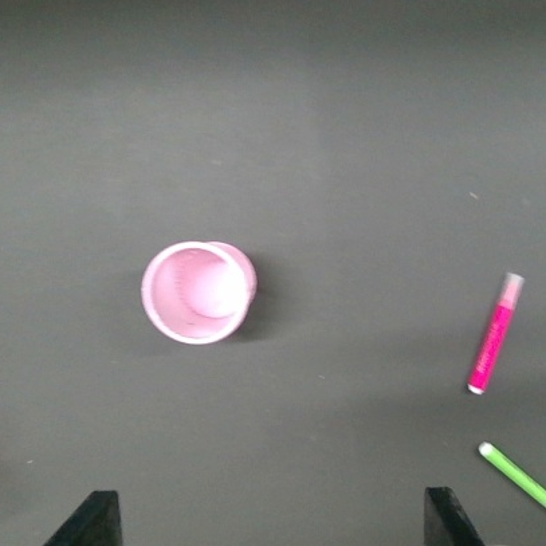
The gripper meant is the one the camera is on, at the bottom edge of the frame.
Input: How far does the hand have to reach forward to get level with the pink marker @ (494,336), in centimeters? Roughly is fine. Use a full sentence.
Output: Ignoring sideways offset, the pink marker @ (494,336) is ahead of the fingertips along the approach axis by 39 cm.
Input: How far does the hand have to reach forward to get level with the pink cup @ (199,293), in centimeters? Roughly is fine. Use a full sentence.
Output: Ignoring sideways offset, the pink cup @ (199,293) is ahead of the fingertips along the approach axis by 39 cm.
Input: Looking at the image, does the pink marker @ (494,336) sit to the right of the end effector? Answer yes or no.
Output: yes
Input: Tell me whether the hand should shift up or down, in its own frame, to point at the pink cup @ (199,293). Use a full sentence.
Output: For pointing at the pink cup @ (199,293), the required vertical shift in the gripper's frame is up.
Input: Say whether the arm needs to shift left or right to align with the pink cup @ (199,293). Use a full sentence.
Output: To line up with the pink cup @ (199,293), the gripper must shift left.
